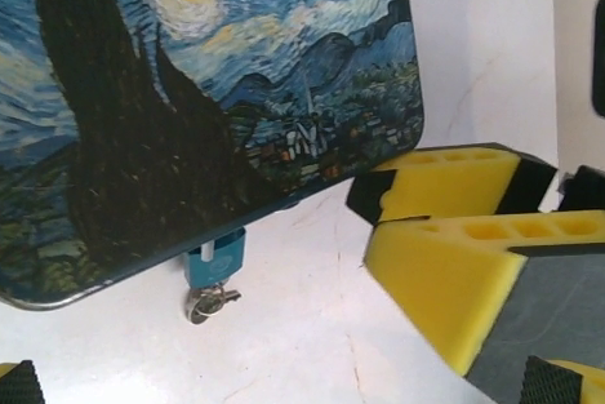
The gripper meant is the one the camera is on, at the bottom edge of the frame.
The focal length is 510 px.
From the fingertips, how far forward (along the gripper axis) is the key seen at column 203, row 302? Along the tool axis, the key seen at column 203, row 302 sits beyond the tool tip by 4.2 in.
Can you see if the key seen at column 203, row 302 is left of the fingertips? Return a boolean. true
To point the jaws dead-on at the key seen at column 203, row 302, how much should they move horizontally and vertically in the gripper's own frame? In the gripper's own frame, pointing the fingers straight at the key seen at column 203, row 302 calls for a shift of 1.2 in to the left and 2.4 in down.
